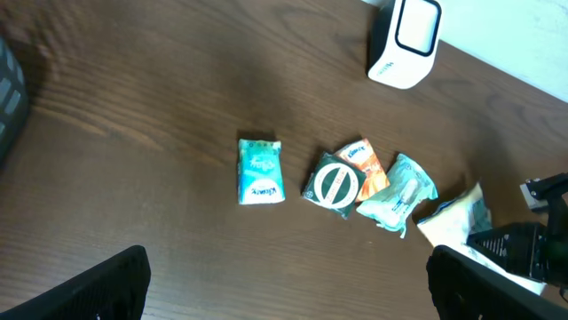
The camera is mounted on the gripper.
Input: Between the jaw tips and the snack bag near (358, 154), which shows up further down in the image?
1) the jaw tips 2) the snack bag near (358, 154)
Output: 1) the jaw tips
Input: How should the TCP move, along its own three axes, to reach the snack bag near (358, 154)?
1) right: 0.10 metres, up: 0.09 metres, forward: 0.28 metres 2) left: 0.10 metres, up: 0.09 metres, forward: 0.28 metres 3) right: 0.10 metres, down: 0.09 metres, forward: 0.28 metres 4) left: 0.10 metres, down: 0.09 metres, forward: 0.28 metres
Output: 3) right: 0.10 metres, down: 0.09 metres, forward: 0.28 metres
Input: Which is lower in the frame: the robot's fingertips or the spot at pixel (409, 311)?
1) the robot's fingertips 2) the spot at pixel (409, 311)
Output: 2) the spot at pixel (409, 311)
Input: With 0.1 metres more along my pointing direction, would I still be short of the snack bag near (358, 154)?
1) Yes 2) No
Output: 1) Yes
